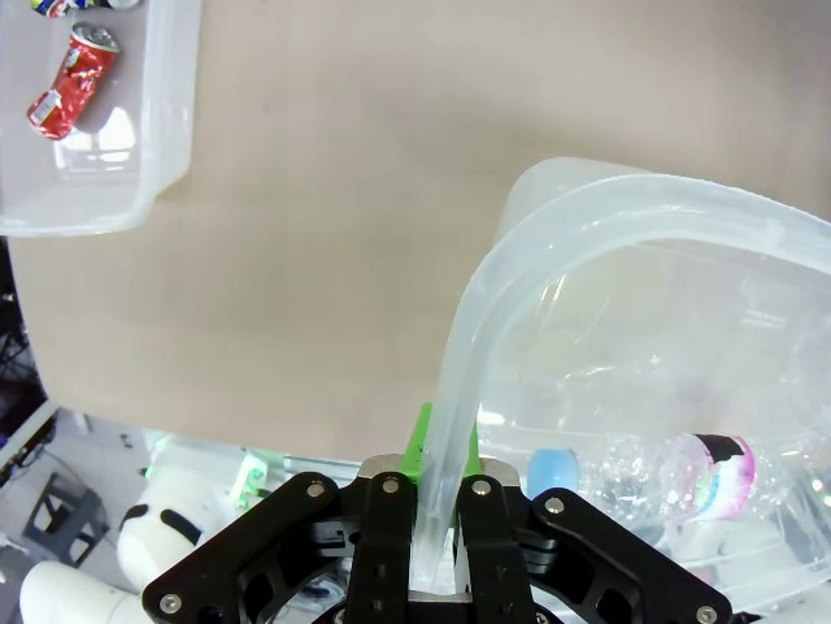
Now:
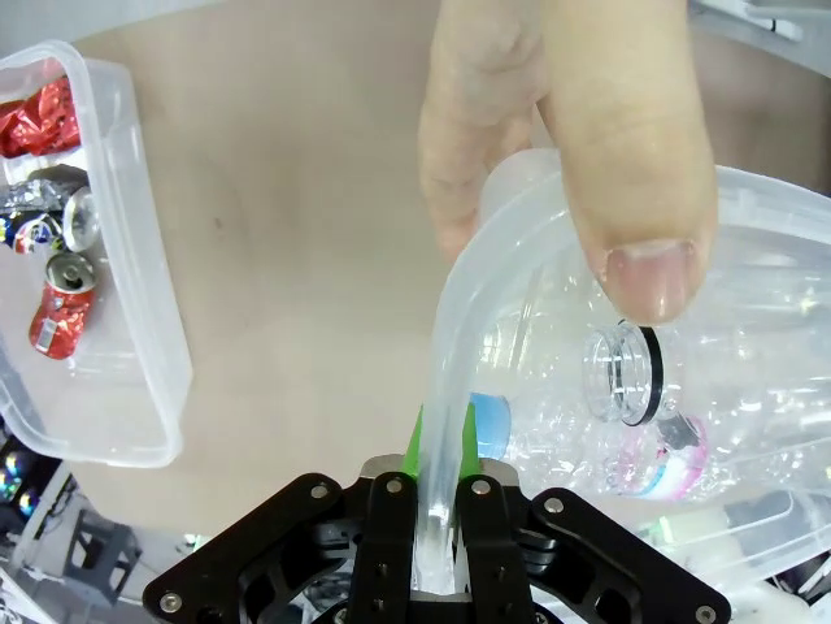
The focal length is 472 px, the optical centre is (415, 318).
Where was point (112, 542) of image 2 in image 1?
[79, 510]
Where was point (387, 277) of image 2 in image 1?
[429, 63]
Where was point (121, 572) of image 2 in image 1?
[84, 545]
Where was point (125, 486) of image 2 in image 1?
[80, 349]
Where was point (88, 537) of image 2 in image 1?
[57, 503]
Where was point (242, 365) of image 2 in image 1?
[246, 164]
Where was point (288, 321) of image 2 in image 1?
[311, 107]
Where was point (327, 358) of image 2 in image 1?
[346, 157]
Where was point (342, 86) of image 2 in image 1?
out of view
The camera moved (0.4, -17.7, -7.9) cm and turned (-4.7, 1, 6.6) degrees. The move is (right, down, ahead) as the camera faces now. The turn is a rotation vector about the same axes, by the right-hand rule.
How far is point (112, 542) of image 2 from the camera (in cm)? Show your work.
In image 1: (79, 510)
Lens distortion: too large to triangulate
Depth by eye ≈ 192.0 cm
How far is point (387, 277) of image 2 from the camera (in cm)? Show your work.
In image 1: (429, 63)
Lens distortion: too large to triangulate
Depth by eye ≈ 37.2 cm
